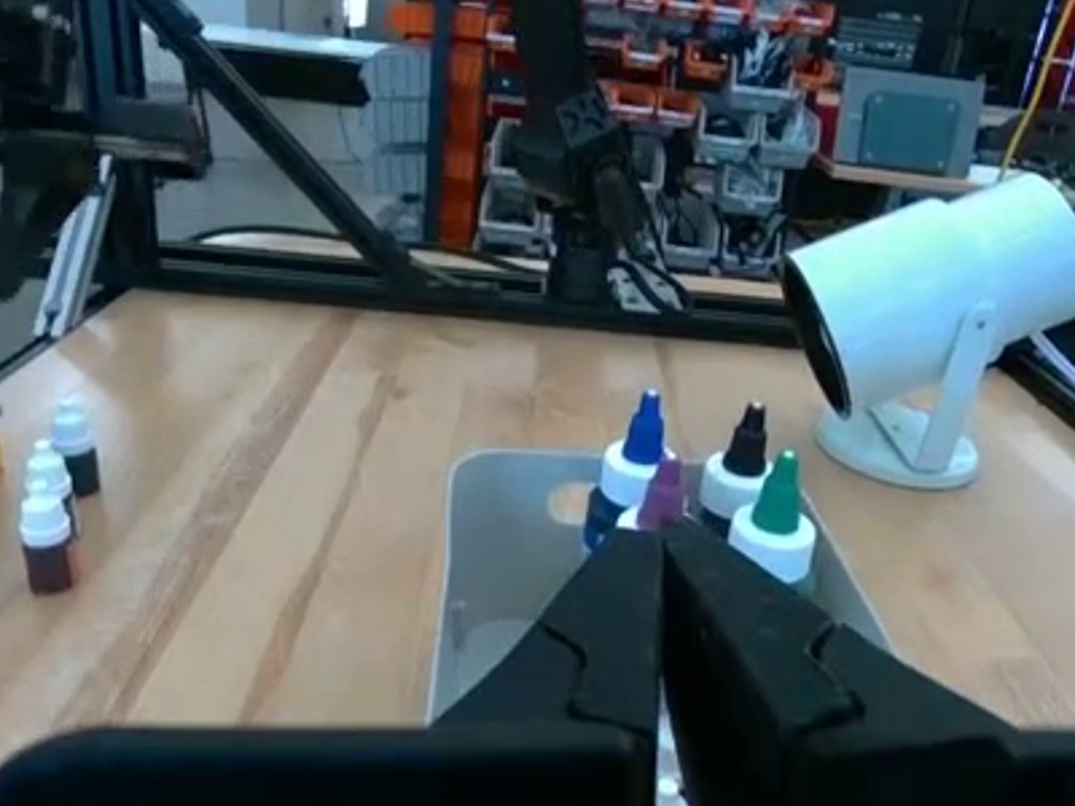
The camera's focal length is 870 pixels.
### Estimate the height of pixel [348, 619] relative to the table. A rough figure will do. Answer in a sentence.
It's 0.00 m up.

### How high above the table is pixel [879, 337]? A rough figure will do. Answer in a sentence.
Its height is 0.09 m.

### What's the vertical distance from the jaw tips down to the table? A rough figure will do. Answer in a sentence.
I'd estimate 0.19 m.

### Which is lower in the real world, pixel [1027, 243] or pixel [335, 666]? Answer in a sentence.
Pixel [335, 666] is lower.

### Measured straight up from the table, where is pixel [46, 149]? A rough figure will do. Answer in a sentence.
Its height is 0.16 m.

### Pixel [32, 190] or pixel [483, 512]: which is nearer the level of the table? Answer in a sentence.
It's pixel [483, 512].

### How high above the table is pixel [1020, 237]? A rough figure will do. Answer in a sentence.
It's 0.15 m up.

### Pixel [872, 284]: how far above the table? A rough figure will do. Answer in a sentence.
Its height is 0.12 m.

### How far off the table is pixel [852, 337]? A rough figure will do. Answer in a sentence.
It's 0.09 m up.

